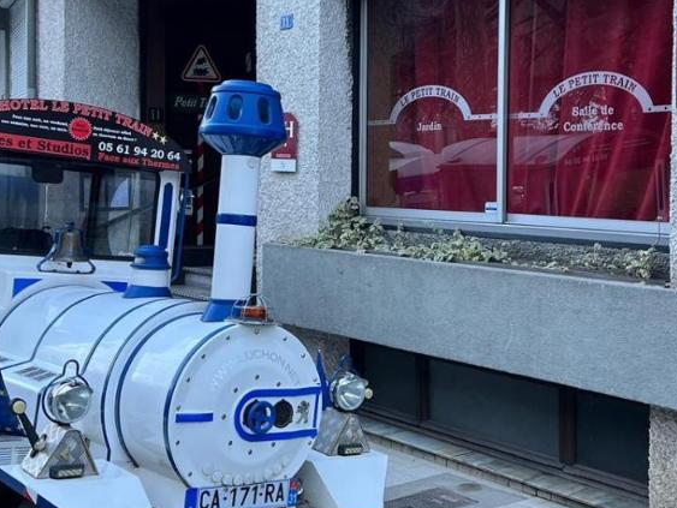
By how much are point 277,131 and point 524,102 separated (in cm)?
284

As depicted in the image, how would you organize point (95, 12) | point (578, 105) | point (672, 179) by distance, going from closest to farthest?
point (672, 179) → point (578, 105) → point (95, 12)

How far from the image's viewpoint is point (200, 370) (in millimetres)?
4155

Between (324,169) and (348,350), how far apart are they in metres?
1.33

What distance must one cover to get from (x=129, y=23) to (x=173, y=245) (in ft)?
20.5

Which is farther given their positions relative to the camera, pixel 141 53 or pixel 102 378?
pixel 141 53

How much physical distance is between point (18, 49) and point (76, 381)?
9.23 metres

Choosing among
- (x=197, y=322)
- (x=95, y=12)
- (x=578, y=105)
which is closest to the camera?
(x=197, y=322)

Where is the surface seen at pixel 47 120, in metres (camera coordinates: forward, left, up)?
(5.60, 1.53, 0.70)

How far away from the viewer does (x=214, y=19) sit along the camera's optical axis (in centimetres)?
1258

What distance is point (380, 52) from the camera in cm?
792

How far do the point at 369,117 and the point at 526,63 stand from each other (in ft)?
5.18

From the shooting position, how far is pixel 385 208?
798 cm

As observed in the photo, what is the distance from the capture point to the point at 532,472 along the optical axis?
647cm

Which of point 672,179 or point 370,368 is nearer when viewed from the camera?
point 672,179

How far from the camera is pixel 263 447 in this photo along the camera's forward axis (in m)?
4.33

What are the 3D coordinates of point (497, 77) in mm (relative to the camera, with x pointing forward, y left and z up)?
(7028, -1054, 1175)

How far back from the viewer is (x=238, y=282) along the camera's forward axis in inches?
175

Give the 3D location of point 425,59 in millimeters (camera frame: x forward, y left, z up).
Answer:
(7591, -622, 1399)

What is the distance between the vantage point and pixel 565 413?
20.8ft

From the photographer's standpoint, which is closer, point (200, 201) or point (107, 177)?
point (107, 177)

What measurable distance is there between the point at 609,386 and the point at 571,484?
946 mm

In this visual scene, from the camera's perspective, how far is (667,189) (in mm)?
5982
